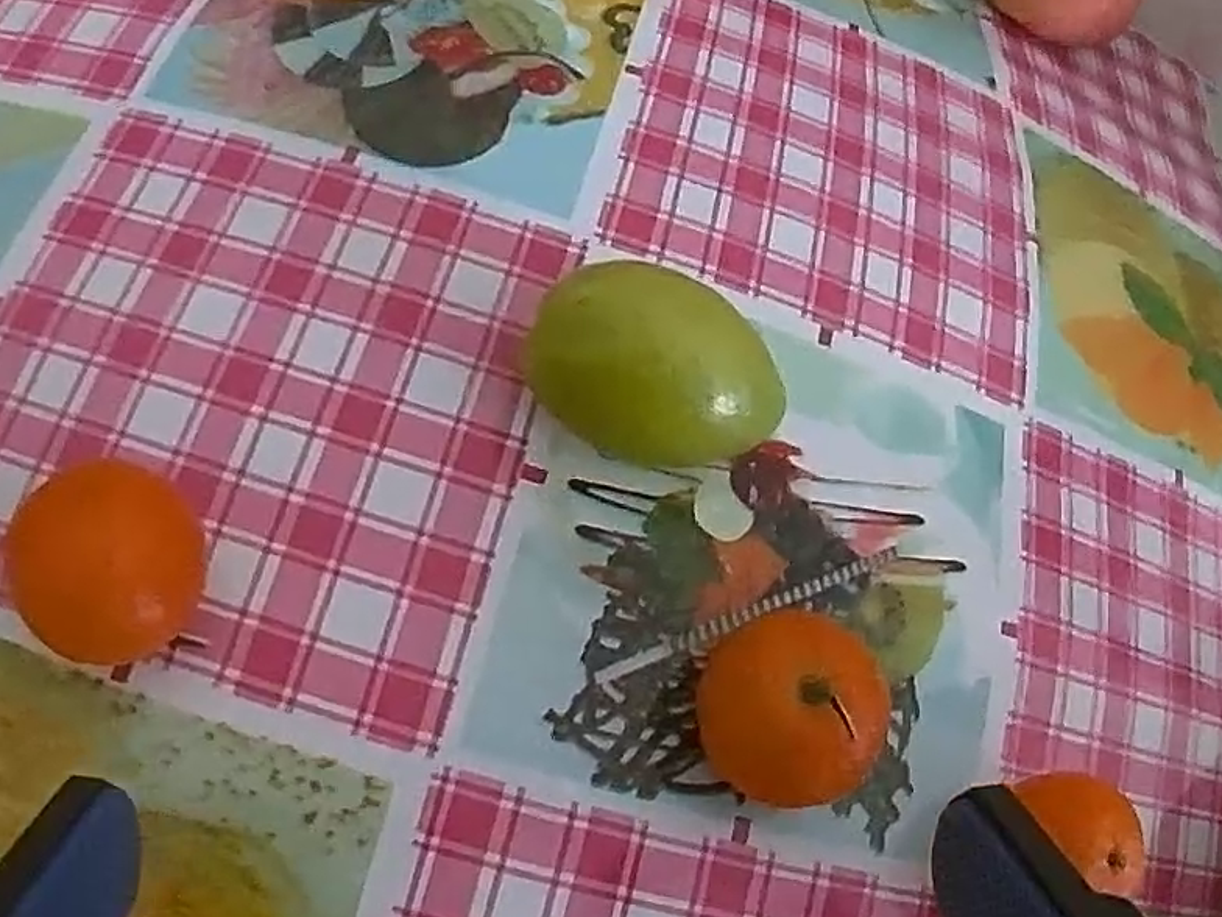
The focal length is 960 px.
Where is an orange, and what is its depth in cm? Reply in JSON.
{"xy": [108, 551], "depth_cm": 14.6}
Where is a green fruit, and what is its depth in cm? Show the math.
Location: (646, 361)
Endpoints: (538, 310), (777, 430)
Size in the image = sqrt((777 - 538)^2 + (430 - 310)^2) = 267 px
Actual size ≈ 5.3 cm
Distance from the camera = focal length * actual size / size in the image = 960 * 5.3 / 267 = 19.1 cm
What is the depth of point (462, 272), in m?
0.211
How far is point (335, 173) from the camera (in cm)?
21.3
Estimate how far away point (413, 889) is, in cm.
16.2
